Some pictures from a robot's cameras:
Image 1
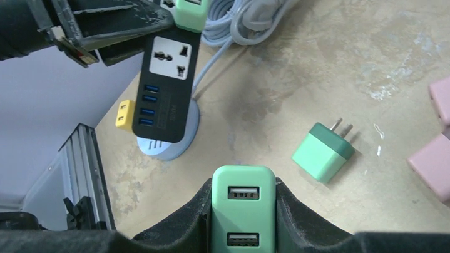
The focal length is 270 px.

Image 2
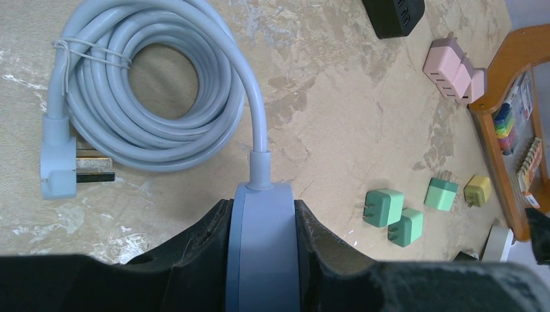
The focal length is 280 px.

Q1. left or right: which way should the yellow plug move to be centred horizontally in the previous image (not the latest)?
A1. Right

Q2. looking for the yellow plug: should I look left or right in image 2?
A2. Right

